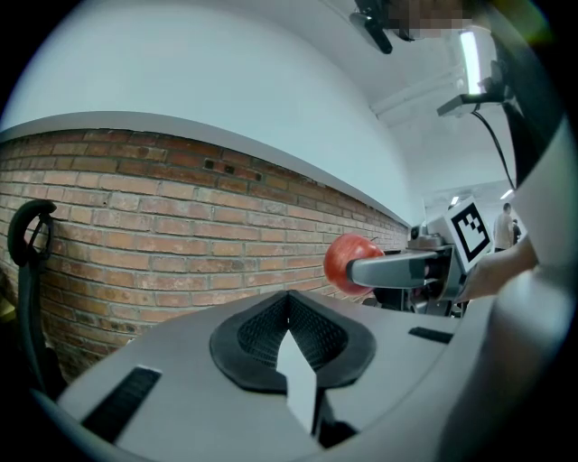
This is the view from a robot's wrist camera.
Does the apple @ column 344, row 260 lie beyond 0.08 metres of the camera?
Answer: yep
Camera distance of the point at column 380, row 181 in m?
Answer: 0.993 metres
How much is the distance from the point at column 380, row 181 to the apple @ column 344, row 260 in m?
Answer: 1.203 metres
